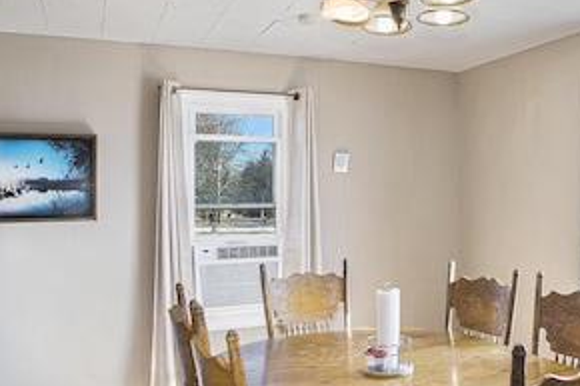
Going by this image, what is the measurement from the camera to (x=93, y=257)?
441 centimetres

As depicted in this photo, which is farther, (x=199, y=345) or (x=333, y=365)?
(x=333, y=365)

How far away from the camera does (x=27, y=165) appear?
4271 millimetres

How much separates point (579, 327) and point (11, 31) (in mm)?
3649

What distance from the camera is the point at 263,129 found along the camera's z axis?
4.74 meters

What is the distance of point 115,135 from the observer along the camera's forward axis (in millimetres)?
4439

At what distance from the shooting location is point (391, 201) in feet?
16.4

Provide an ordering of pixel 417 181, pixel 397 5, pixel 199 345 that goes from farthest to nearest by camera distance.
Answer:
pixel 417 181, pixel 397 5, pixel 199 345

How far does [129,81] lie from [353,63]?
159 cm

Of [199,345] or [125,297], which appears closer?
[199,345]

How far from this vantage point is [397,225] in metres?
5.01

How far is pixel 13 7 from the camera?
12.3ft

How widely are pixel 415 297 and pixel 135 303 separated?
2.08m

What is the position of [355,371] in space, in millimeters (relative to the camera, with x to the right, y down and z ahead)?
(246, 656, 2367)

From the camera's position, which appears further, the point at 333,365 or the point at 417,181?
the point at 417,181

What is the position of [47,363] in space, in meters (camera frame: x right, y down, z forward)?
(-1.47, 1.06, 4.32)

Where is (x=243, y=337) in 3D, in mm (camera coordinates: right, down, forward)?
(-311, 1032, 4734)

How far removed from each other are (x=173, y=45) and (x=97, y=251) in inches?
56.5

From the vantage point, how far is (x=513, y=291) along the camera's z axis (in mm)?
2843

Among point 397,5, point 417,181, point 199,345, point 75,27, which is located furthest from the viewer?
point 417,181

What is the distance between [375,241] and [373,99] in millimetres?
1092

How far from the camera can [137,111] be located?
176 inches

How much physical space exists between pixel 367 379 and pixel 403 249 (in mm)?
2841
